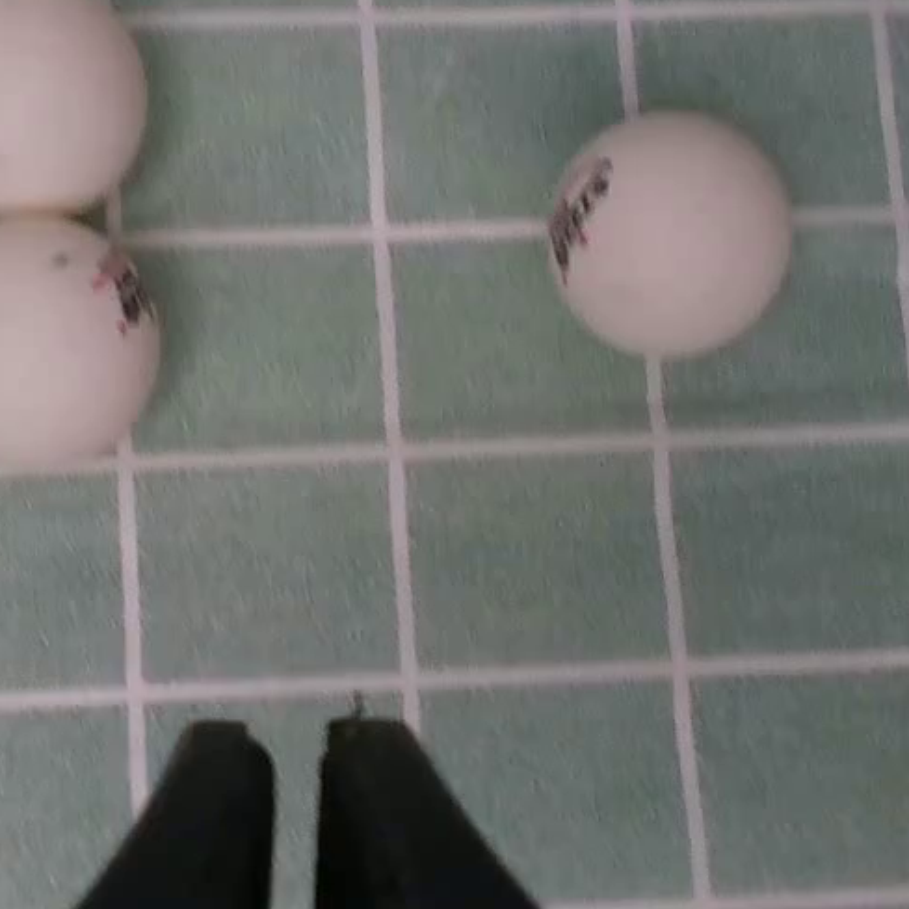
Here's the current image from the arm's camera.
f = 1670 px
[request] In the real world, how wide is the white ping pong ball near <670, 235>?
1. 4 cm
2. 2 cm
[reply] 1
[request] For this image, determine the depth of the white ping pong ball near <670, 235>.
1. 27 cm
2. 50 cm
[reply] 1
